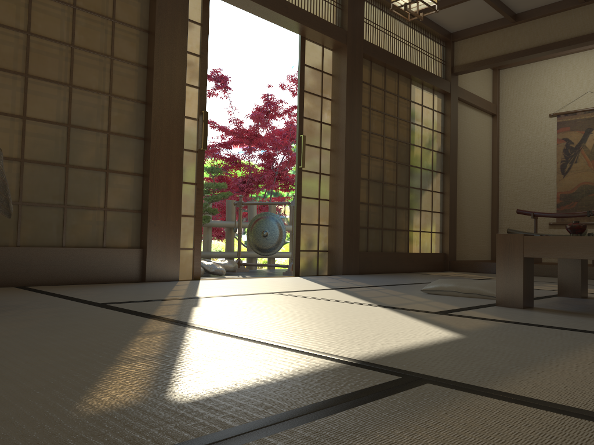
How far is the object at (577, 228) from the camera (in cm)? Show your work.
Edge pixels: (565, 228), (587, 228)
Actual size ≈ 11.1 cm
Size in the image = 587 − 565 = 22 px
Focal length ≈ 510 px
Distance from the camera = focal length × actual size / size in the image = 510 × 11.1 / 22 = 257.3 cm
